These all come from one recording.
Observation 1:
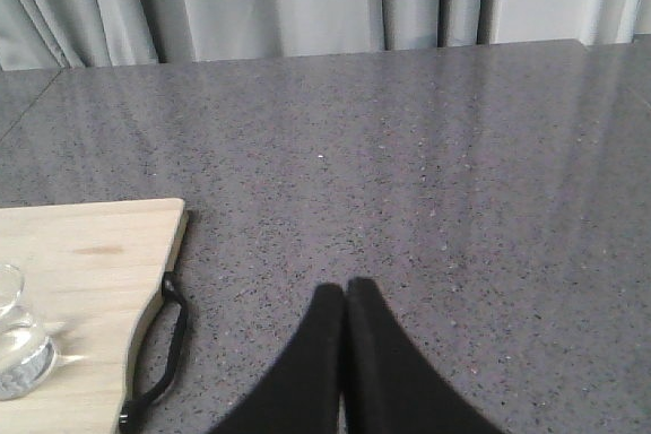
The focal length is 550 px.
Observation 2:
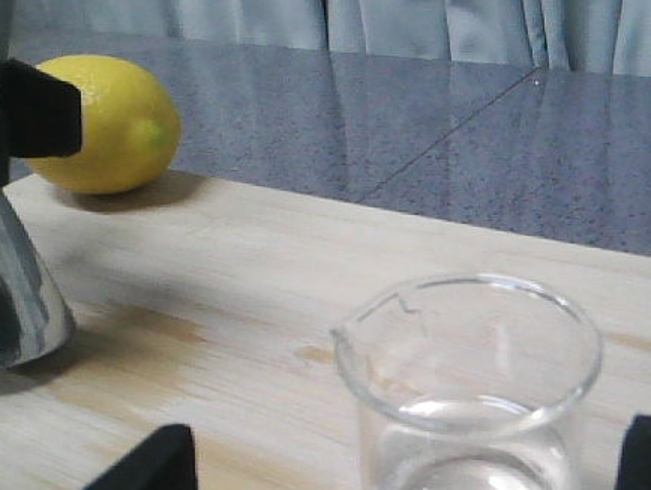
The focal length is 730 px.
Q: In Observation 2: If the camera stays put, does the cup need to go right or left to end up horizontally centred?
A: left
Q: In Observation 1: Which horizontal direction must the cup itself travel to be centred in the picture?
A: right
